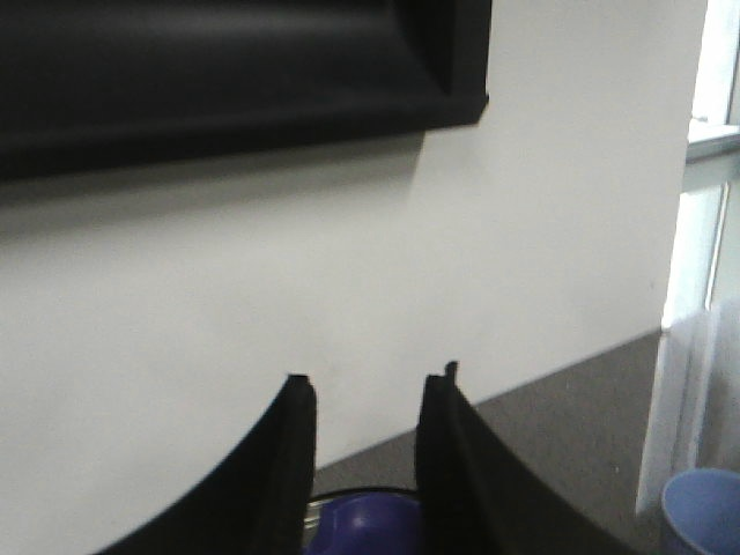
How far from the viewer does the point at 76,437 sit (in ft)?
1.382

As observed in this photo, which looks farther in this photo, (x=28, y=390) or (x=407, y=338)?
(x=407, y=338)

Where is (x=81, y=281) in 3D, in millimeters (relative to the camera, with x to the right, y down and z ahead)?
(-196, 18, 390)

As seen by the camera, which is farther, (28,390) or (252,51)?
(28,390)

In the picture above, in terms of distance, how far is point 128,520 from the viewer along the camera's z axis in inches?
18.24

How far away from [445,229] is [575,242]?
0.605 feet

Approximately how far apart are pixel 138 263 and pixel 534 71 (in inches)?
15.11

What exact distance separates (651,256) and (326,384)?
1.479 ft

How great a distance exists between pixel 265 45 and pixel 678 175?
21.44 inches

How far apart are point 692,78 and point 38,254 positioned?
0.670 metres

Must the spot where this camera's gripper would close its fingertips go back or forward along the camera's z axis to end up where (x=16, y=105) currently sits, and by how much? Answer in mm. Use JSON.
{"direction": "forward", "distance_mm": 188}

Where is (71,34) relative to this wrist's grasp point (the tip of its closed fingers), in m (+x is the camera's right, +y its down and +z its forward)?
(-0.165, -0.155, 0.201)

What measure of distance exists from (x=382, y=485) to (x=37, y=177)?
0.379 metres

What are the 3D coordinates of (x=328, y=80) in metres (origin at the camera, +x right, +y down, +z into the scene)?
(-0.028, -0.119, 0.389)

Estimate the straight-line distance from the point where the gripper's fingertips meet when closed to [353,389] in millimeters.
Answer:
435

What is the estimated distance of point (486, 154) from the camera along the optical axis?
1.757ft

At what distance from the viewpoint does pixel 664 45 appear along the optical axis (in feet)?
1.997

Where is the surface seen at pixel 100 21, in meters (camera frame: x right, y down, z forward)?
(-0.153, -0.132, 0.325)

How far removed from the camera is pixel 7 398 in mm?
390

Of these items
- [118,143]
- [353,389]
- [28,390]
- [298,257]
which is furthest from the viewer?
[353,389]

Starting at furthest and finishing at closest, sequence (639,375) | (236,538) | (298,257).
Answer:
(639,375) → (298,257) → (236,538)

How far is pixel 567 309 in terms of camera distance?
0.664 metres

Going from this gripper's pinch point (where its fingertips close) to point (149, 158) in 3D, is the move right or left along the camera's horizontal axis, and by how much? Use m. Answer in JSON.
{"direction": "left", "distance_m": 0.127}

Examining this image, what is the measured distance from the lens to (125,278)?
0.404 metres

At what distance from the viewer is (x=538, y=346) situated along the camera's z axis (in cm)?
65.7

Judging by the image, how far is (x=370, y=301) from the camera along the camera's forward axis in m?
0.519

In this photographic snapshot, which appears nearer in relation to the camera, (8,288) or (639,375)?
(8,288)
